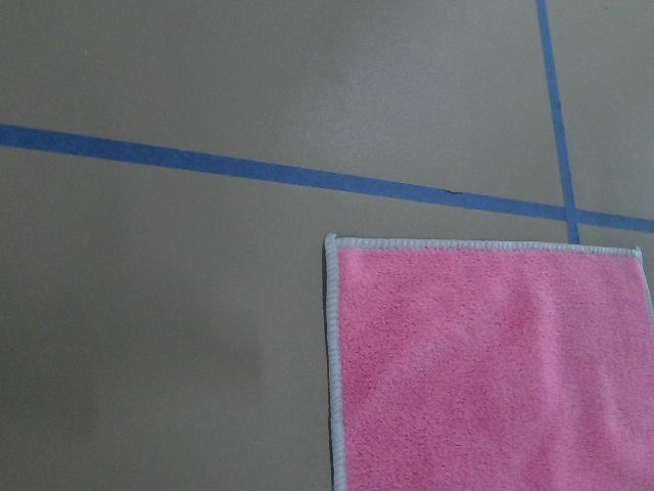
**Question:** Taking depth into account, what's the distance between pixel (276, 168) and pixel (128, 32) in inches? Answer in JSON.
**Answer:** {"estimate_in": 3.9}

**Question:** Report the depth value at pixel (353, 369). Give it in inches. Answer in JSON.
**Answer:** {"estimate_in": 9.5}

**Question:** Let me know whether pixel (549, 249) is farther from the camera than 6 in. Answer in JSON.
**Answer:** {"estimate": true}

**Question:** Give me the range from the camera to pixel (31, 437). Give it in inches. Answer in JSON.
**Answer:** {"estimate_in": 7.4}

